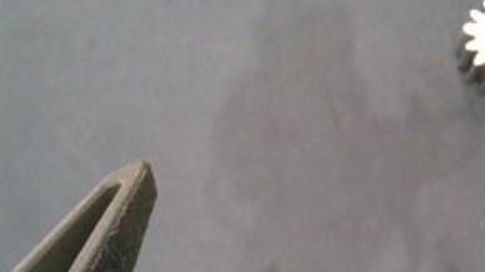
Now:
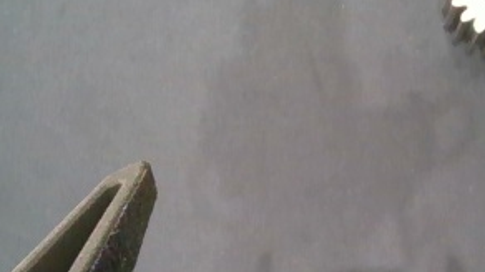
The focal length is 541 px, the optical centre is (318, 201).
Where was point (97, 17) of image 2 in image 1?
[124, 53]
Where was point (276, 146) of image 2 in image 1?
[293, 180]
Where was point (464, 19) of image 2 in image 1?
[477, 62]
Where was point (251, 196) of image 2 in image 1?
[269, 227]
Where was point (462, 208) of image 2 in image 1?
[472, 243]
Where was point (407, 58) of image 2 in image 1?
[421, 97]
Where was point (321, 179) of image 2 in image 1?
[336, 213]
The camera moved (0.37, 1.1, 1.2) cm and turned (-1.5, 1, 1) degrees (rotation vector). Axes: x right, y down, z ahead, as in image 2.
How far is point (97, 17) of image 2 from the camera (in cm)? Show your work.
Same point in image 1: (124, 53)
Lens distortion: small
With the camera's turn undone = (124, 53) rotated by (1.5, -1, -1) degrees = (109, 40)
Disparity in y = 40 − 17 = 23 px
Pixels from centre = 40 − 201 = -161 px
Depth = (focal length × move down − pixels from centre × move ahead) ÷ disparity = (541 × 1.1 − (-161) × 1.2) ÷ 23 = (595.1 − (-193.2)) ÷ 23 = 788.3 ÷ 23 = 34.3 cm
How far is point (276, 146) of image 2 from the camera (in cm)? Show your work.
Same point in image 1: (293, 180)
Lens distortion: small
With the camera's turn undone = (293, 180) rotated by (1.5, -1, -1) degrees = (283, 166)
Disparity in y = 166 − 146 = 20 px
Pixels from centre = 166 − 201 = -35 px
Depth = (focal length × move down − pixels from centre × move ahead) ÷ disparity = (541 × 1.1 − (-35) × 1.2) ÷ 20 = (595.1 − (-42)) ÷ 20 = 637.1 ÷ 20 = 31.9 cm
